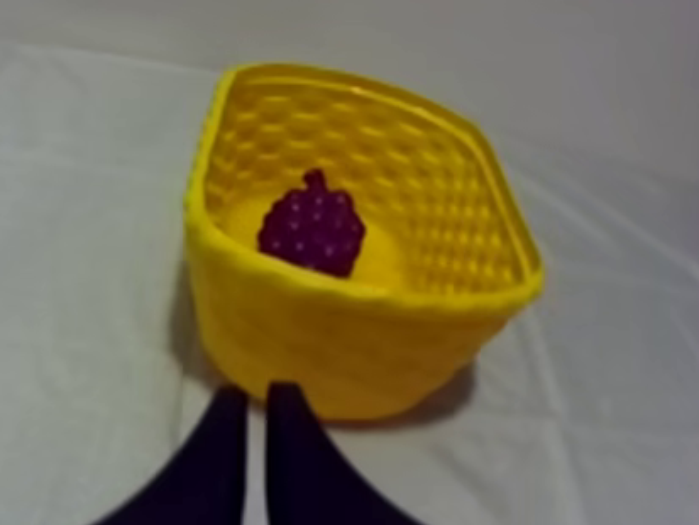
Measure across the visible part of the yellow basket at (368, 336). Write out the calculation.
Actual span ~ 16.3 cm
Edges: (187, 204), (531, 299)
Apparent span = sqrt((531 - 187)**2 + (299 - 204)**2) = 357 px
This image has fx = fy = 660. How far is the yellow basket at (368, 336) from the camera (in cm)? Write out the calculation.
Depth = focal length * actual span / apparent span = 660 * 16.3 / 357 = 30.1 cm
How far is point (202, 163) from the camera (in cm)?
29.8
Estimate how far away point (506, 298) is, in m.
0.286
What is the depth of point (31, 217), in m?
0.420
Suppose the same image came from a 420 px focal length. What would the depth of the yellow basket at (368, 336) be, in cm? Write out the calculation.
Depth = focal length * actual span / apparent span = 420 * 16.3 / 357 = 19.2 cm
